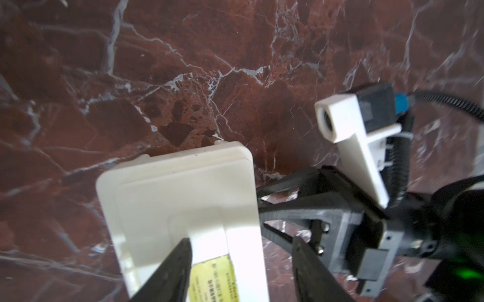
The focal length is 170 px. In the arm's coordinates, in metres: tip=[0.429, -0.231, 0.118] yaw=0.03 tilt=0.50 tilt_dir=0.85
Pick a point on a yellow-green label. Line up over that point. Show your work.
Yellow-green label: pixel (212, 276)
Going straight down, the gripper lands at: (234, 234)
Gap right in the picture ≈ -0.015 m
Gap up in the picture ≈ -0.024 m
Picture right, in the arm's axes = (cos(yaw), sin(yaw)) = (cos(0.03), sin(0.03)) = (1.000, 0.030)
Picture up, in the arm's axes = (-sin(yaw), cos(yaw)) = (-0.030, 1.000)
Move = gap right · picture right + gap up · picture up = -0.015 · (1.000, 0.030) + (-0.024) · (-0.030, 1.000) = (-0.014, -0.024) m
Target = tip + move = (0.429, -0.231) + (-0.014, -0.024) = (0.415, -0.255) m
Distance to move = √((-0.014)² + (-0.024)²) = 0.028 m
Lined up already (within 0.02 m)? 0.028 ≥ 0.02, so no
